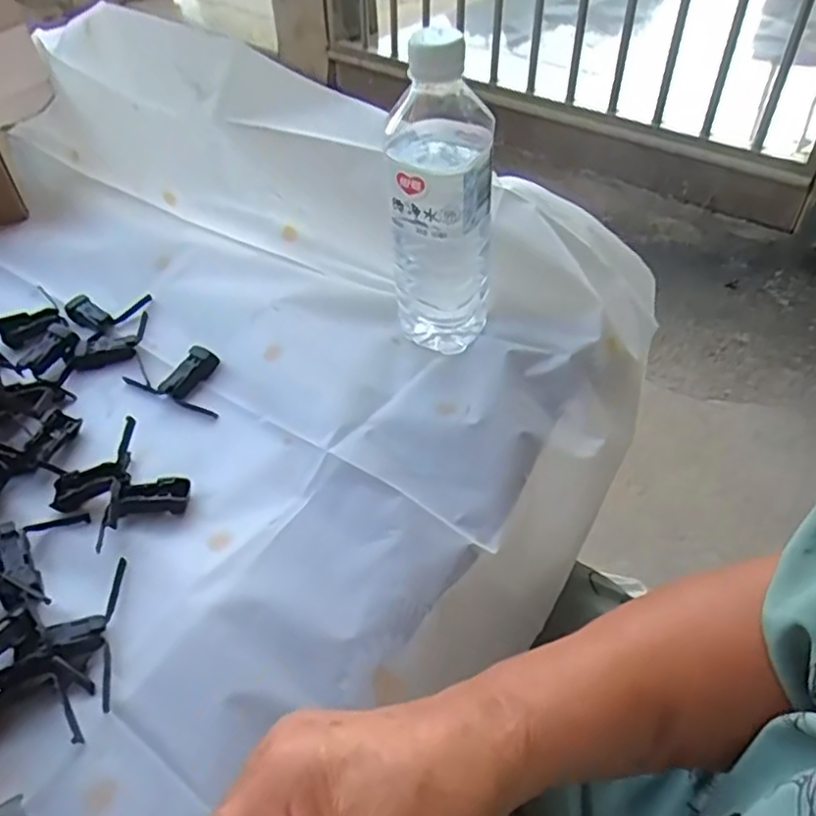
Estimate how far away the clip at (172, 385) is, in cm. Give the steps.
Edge pixels: (122, 377), (218, 416)
Actual span ~ 7.5 cm
Span in the image = sqrt((218 - 122)**2 + (416 - 377)**2) = 104 px
Focal length ~ 690 px
Distance from the camera = focal length * actual span / span in the image = 690 * 7.5 / 104 = 49.8 cm
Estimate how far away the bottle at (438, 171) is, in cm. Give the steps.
Edge pixels: (438, 26), (438, 351)
Actual span ~ 21.4 cm
Span in the image = 351 - 26 = 325 px
Distance from the camera = focal length * actual span / span in the image = 690 * 21.4 / 325 = 45.4 cm
